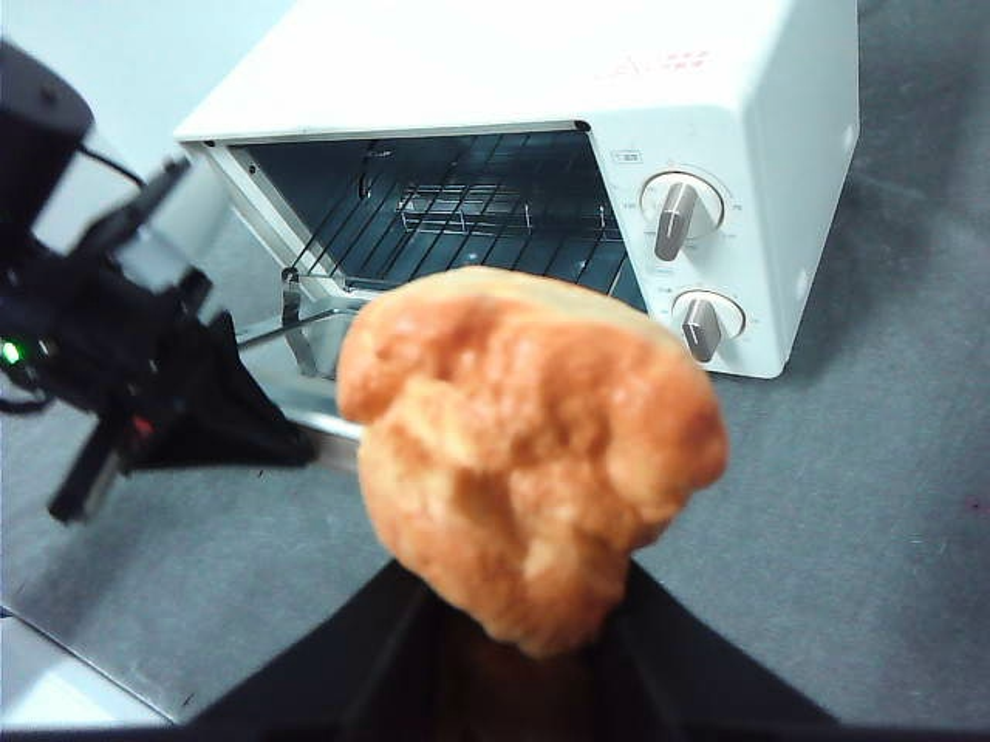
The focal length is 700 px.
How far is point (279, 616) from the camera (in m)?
0.45
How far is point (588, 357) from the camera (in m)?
0.08
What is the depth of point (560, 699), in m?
0.09
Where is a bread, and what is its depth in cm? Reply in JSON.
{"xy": [526, 450], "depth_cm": 8.0}
